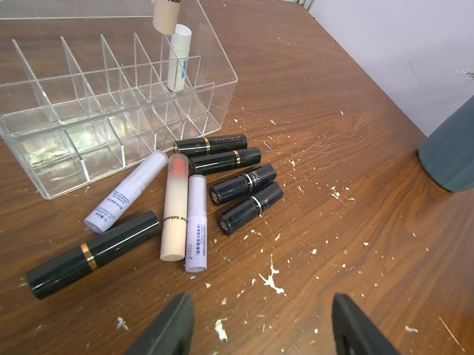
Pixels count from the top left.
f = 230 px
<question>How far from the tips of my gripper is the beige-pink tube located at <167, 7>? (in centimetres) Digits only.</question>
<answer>20.9</answer>
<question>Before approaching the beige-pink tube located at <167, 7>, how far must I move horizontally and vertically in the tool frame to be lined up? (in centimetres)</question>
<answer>left: 7.5, up: 11.3</answer>
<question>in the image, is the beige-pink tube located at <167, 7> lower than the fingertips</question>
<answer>no</answer>
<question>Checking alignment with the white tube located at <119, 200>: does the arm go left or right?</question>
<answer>left</answer>
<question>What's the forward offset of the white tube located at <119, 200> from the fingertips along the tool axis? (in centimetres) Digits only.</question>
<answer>9.1</answer>
